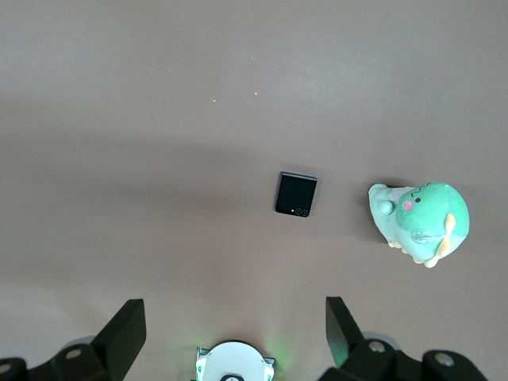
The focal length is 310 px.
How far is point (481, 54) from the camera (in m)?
0.542
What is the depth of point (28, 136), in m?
0.614
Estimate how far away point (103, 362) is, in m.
0.112
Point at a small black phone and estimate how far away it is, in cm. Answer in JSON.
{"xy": [297, 188], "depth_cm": 61.5}
